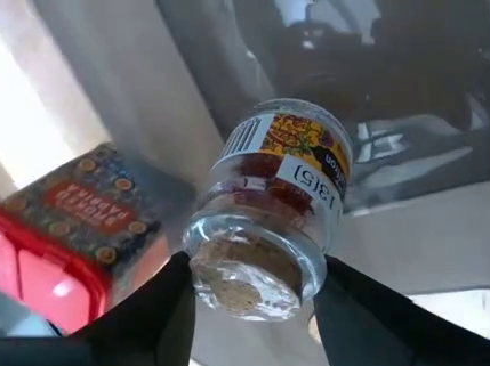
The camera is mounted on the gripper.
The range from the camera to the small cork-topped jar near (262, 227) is 0.088m.
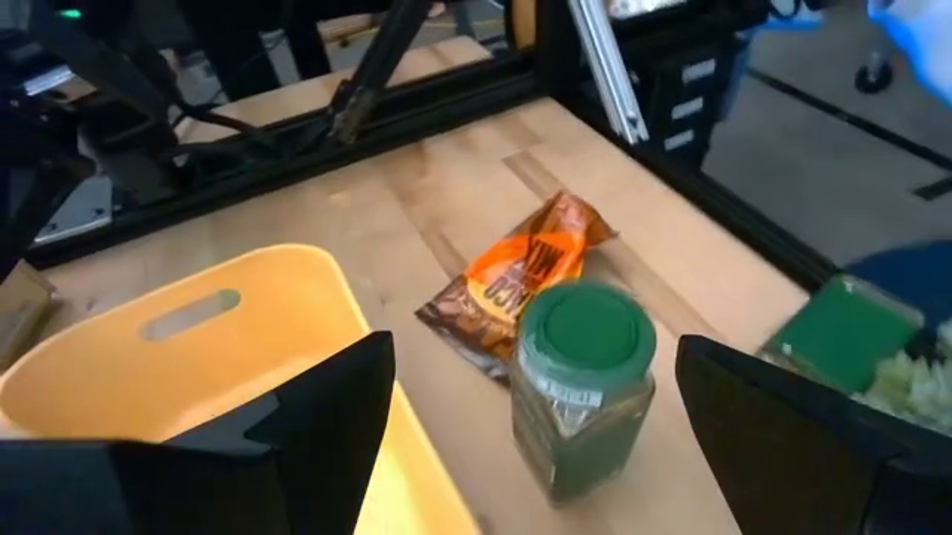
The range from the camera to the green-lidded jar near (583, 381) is 0.153m.
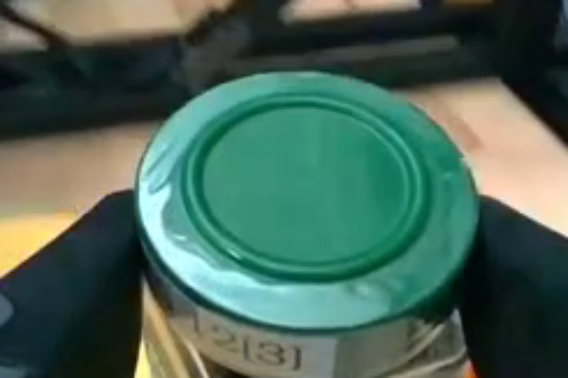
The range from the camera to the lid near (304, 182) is 0.092m.
